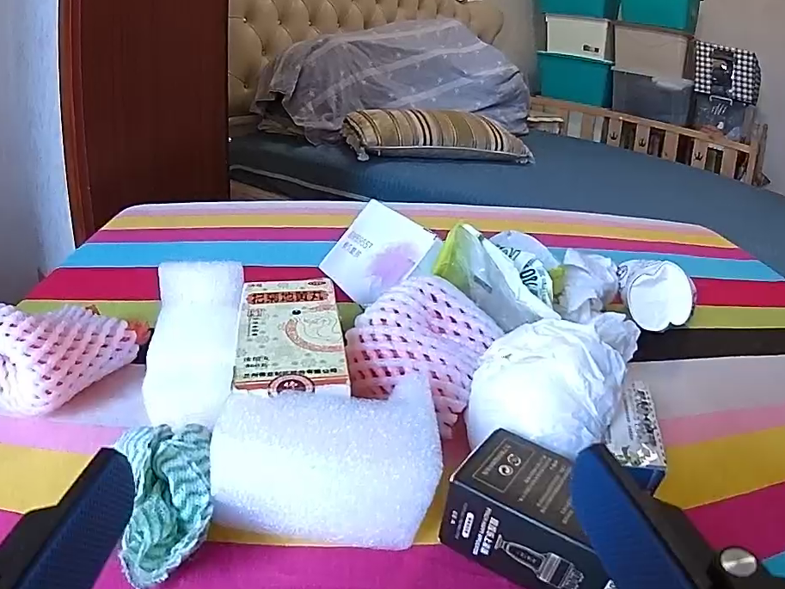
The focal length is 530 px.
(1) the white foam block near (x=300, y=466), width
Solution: 0.084m
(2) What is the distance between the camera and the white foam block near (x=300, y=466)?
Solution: 0.181m
